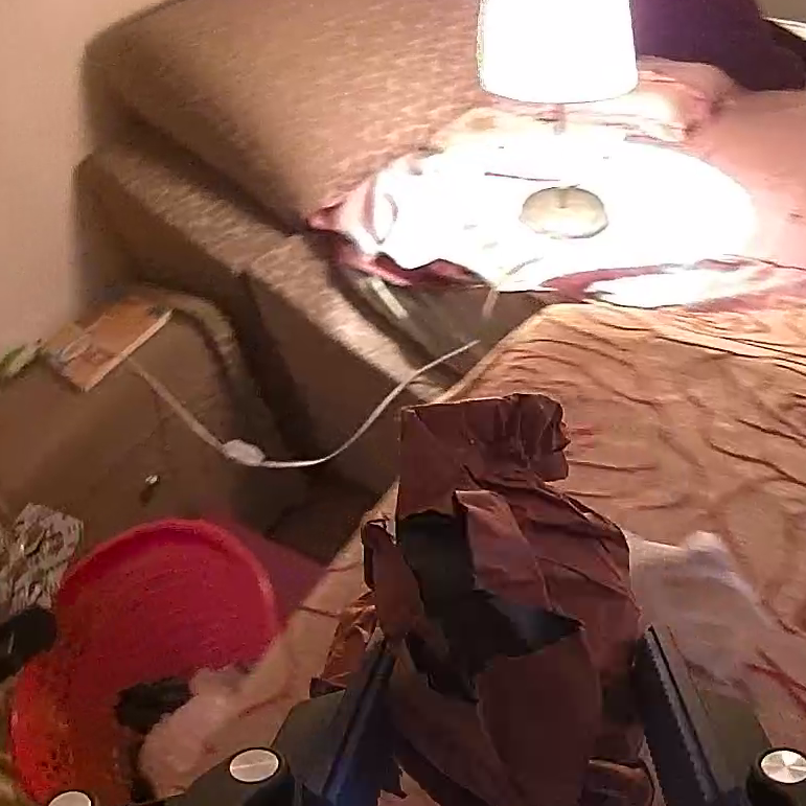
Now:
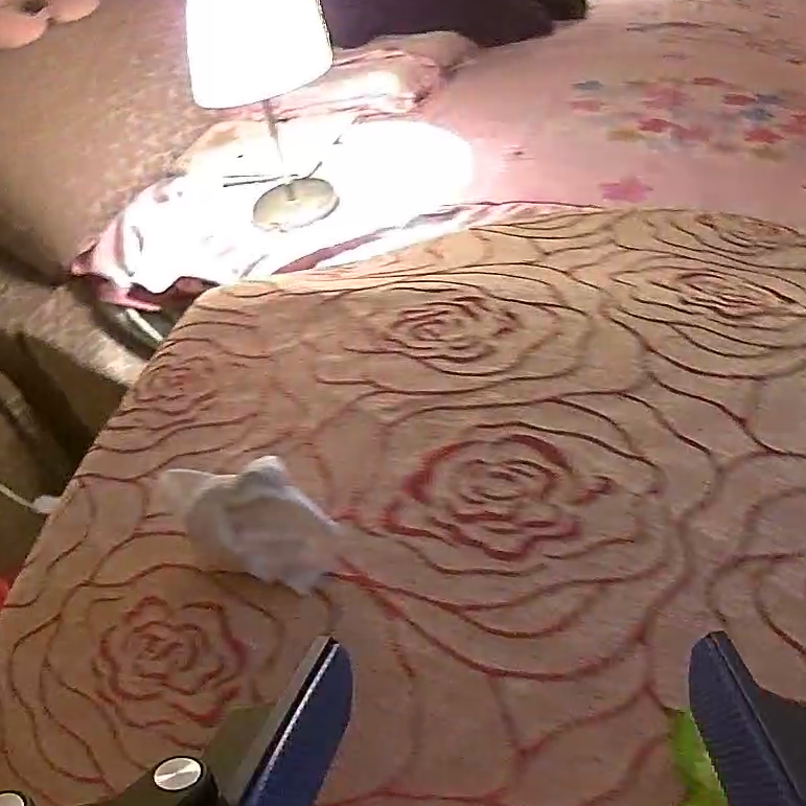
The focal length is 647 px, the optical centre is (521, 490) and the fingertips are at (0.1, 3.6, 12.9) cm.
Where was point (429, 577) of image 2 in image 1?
out of view
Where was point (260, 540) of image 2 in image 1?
[695, 620]
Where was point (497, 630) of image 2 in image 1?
out of view
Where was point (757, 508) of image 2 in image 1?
out of view
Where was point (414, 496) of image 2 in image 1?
out of view
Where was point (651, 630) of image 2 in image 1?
out of view
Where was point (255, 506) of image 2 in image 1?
[697, 585]
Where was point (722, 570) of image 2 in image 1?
out of view
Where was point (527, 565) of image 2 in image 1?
out of view
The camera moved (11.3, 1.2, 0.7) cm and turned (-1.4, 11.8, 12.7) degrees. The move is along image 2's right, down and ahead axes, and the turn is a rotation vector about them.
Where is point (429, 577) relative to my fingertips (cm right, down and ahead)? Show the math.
Match in image 1: out of view, so can't triangulate
Estimated depth ≈ 21.5 cm
Right of the camera = (x - centre x) * depth / focal length = (429 - 521) * 21.5 / 647 = -3.1 cm
Down from the camera = (y - centre y) * depth / focal length = (577 - 490) * 21.5 / 647 = 2.9 cm
From the fingertips = (right, down, depth) - fingertips = (-3.1, 2.9, 21.5) - (0.1, 3.6, 12.9) = (-3.2, -0.7, 8.6) cm
Would closing now pinch that exact spot? no
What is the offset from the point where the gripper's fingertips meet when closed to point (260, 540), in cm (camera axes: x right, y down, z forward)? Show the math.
Match in image 1: (695, 620)
Lens distortion: too large to triangulate
Estimated depth ≈ 20.9 cm
Right of the camera ≈ -9.0 cm
Down from the camera ≈ 1.7 cm
From the fingertips = (right, down, depth) - fingertips = (-9.0, 1.7, 20.9) - (0.1, 3.6, 12.9) = (-9.1, -1.9, 8.0) cm
Would closing now pinch that exact spot? no
